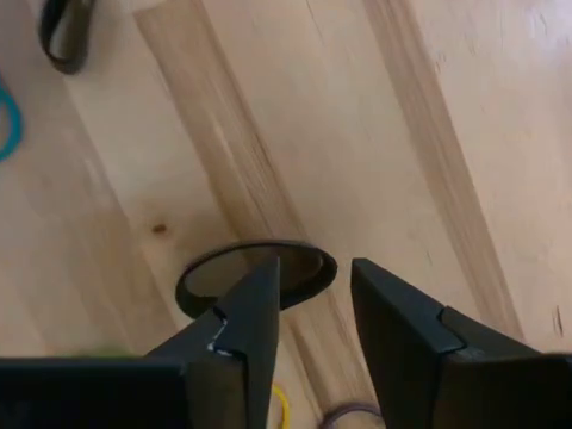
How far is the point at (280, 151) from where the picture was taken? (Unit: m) About 0.145m from the camera.
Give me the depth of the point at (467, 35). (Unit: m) About 0.154m.
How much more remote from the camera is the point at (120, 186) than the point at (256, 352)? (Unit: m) Around 0.073m, I think.
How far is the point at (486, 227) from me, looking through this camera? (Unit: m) It's 0.161m away.
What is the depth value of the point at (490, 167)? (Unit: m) Somewhere near 0.160m.
